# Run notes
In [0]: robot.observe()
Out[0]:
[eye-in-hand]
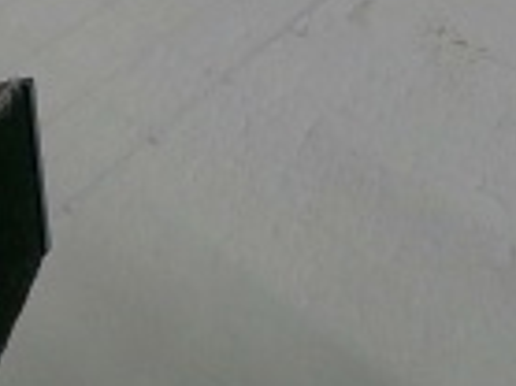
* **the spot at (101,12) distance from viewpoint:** 8 in
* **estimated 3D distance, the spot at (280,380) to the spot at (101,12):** 4 in
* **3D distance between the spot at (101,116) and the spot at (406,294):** 3 in
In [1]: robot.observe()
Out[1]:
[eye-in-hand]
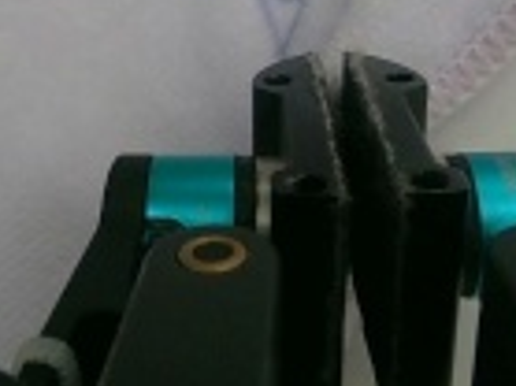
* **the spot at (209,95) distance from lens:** 4 in
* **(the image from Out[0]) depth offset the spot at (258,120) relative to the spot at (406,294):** 1 in
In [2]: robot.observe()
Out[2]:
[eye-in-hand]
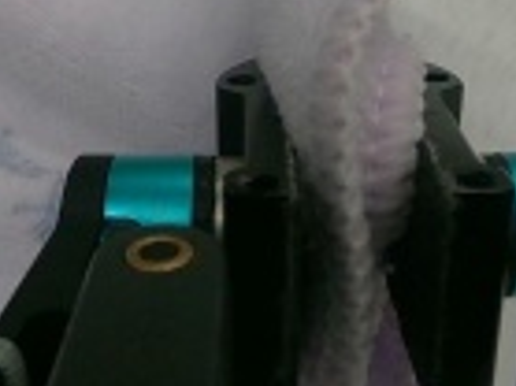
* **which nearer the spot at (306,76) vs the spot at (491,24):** the spot at (306,76)
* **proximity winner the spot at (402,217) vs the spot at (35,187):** the spot at (402,217)
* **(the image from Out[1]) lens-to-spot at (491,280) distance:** 3 in
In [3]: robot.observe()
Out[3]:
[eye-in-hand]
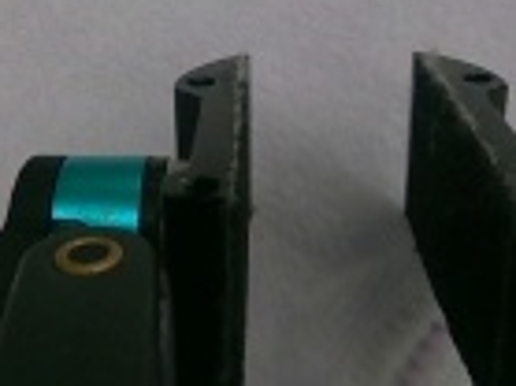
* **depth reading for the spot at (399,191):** 5 in
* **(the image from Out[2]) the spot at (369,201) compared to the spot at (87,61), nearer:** the spot at (369,201)
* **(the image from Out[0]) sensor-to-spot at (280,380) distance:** 6 in
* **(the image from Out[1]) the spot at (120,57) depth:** 4 in
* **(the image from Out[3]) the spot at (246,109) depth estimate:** 4 in
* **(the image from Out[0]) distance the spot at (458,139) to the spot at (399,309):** 2 in
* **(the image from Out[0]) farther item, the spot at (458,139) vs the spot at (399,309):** the spot at (458,139)
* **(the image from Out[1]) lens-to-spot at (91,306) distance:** 3 in
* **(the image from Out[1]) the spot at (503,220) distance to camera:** 3 in
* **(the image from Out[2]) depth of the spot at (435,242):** 3 in
